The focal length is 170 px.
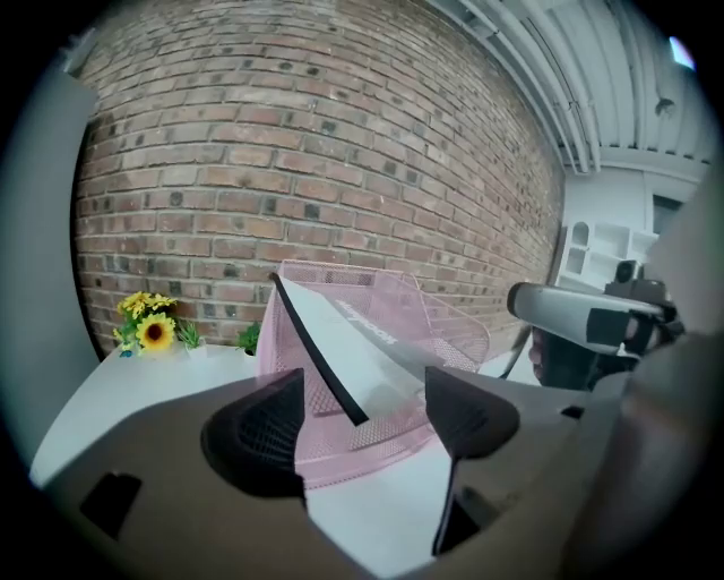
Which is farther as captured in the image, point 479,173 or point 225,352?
point 479,173

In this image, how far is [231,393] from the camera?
0.051 metres

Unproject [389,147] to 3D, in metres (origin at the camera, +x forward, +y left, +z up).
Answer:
(0.414, -0.074, 0.409)

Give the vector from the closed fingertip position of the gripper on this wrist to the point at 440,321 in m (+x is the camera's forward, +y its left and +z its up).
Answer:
(0.131, -0.107, 0.003)

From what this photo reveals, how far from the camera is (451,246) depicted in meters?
0.618

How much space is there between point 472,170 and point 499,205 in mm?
269

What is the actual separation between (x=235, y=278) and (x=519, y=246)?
4.706ft

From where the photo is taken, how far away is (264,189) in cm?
34.3

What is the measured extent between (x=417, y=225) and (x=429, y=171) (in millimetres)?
192

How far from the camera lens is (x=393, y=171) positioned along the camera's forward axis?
1.456 ft

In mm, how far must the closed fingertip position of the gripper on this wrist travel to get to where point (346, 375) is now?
38

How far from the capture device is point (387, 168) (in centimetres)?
43.4

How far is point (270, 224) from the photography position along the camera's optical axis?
0.378 metres

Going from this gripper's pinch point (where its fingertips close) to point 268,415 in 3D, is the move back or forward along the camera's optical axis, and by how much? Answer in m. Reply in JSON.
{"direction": "back", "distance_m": 0.055}

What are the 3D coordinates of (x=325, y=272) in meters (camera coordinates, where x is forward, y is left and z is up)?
(0.460, 0.107, 0.042)

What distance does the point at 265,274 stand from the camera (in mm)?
410

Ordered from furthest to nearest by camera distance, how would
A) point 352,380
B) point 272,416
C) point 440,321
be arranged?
point 440,321, point 352,380, point 272,416

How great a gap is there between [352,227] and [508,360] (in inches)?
78.43

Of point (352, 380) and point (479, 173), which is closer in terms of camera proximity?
point (352, 380)

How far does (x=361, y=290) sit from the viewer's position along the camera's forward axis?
0.411 metres

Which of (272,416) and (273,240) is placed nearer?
(272,416)

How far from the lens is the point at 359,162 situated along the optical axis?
402 mm

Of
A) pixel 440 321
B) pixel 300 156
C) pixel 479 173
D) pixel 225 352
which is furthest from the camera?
pixel 479 173

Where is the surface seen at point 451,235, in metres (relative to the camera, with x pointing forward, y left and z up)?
(0.601, -0.338, 0.204)

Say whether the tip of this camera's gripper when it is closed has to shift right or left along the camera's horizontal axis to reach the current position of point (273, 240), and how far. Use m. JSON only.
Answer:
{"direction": "left", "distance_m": 0.236}

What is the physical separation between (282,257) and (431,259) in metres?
0.497

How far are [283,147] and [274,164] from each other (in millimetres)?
49
